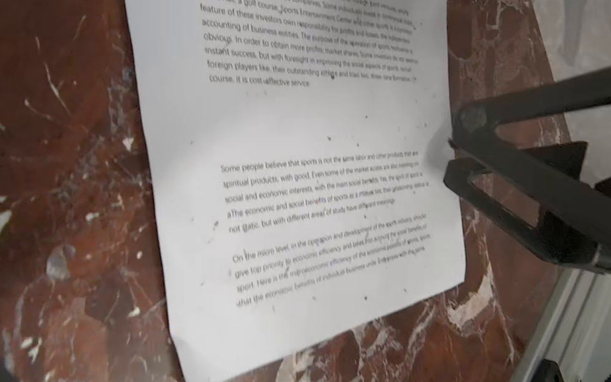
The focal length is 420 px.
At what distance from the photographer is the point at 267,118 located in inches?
8.04

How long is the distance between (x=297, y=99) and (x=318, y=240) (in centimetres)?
6.8

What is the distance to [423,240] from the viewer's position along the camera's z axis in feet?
0.887

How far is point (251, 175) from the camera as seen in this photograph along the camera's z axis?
0.197m

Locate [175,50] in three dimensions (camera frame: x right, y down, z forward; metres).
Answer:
(-0.054, -0.053, 0.179)

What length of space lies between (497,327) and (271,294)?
21.4 cm

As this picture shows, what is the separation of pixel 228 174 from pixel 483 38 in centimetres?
23.8

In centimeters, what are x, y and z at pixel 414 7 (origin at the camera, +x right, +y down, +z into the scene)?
(7.0, -10.8, 27.6)

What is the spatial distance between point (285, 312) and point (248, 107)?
9.4 centimetres

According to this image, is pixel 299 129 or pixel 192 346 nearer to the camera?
pixel 192 346

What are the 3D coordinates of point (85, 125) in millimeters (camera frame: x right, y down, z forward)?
(-81, -22, 157)

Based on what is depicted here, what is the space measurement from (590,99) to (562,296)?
310 mm

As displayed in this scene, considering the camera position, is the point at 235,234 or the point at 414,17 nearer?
the point at 235,234

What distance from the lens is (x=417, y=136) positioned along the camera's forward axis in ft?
0.890

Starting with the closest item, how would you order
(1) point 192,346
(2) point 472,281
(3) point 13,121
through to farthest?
(3) point 13,121
(1) point 192,346
(2) point 472,281

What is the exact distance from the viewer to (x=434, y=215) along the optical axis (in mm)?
278

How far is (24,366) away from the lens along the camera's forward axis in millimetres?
139

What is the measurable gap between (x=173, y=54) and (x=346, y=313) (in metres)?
0.148

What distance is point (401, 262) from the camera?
0.839 ft

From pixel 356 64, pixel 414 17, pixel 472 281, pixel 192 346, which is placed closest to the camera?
pixel 192 346

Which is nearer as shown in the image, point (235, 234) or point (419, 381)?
point (235, 234)

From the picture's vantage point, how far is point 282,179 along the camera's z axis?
208mm

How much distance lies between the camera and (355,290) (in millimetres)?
233
